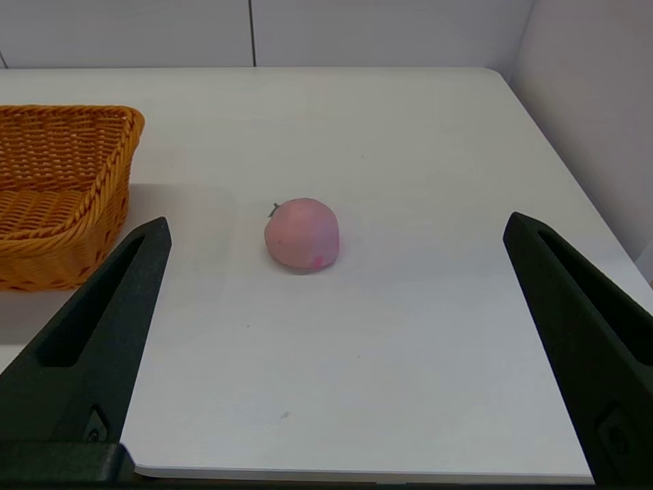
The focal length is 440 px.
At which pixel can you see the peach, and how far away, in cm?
(302, 234), 32.9 cm

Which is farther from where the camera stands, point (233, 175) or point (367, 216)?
point (233, 175)

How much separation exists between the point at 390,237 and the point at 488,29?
0.425 meters

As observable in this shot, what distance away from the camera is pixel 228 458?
0.241 metres

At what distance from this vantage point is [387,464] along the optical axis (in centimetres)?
24.4

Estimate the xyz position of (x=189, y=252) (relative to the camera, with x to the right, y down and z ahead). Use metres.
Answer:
(-0.115, 0.007, 0.359)

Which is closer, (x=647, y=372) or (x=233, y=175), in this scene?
(x=647, y=372)

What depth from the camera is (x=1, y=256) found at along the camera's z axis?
0.897 ft

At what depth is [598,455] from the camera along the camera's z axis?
87 millimetres

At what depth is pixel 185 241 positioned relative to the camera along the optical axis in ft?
1.208

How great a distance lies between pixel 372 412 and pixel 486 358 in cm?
8.7

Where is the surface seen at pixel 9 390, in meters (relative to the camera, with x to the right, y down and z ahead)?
(-0.051, 0.024, 0.067)

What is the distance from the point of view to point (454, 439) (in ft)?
0.839

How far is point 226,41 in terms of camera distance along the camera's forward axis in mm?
637

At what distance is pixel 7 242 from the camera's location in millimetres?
276

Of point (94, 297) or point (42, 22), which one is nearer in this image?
point (94, 297)

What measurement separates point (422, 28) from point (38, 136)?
20.06 inches

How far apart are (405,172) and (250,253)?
18.9 cm
